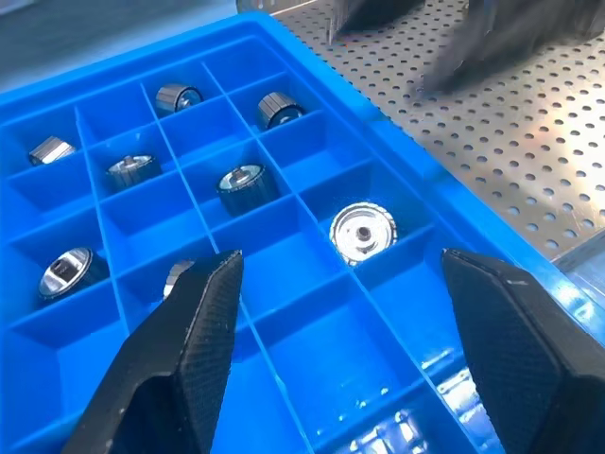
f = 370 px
Distance of the spot at pixel 206,354 from the lens?
About 7.2 centimetres
how far away is the spot at pixel 82,157 from the spot at pixel 2,127
About 6.5 centimetres
Need depth of the spot at pixel 332,81 from the camera.
About 23.8 centimetres
